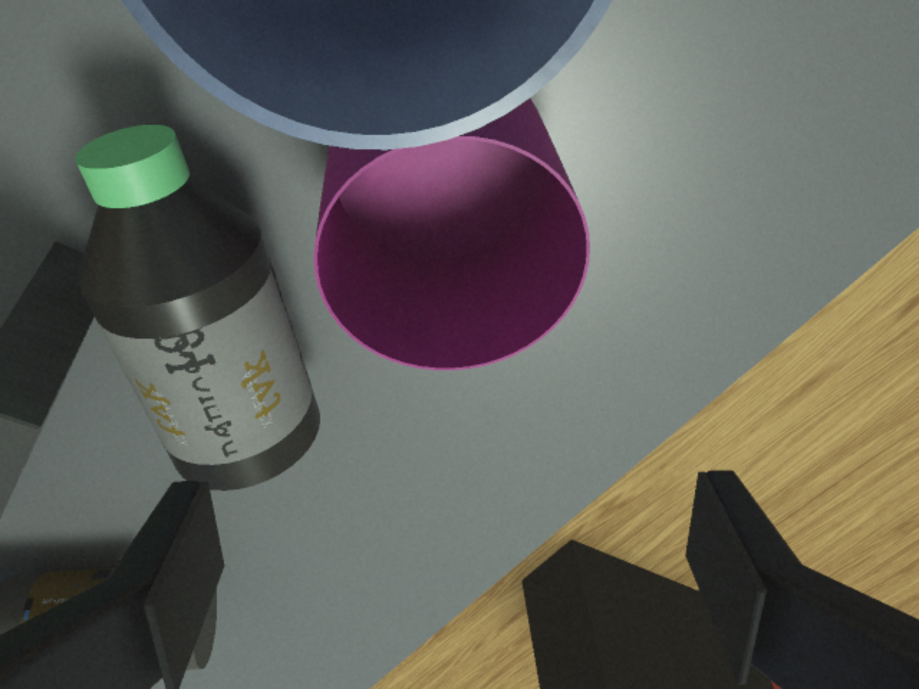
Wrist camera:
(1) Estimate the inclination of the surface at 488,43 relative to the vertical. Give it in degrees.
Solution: 1
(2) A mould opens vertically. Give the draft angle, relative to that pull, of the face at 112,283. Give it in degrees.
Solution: 48
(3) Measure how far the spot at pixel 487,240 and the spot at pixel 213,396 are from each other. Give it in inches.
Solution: 4.6
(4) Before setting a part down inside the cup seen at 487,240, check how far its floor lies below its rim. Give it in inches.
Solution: 2.6
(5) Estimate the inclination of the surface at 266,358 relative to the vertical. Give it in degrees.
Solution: 36
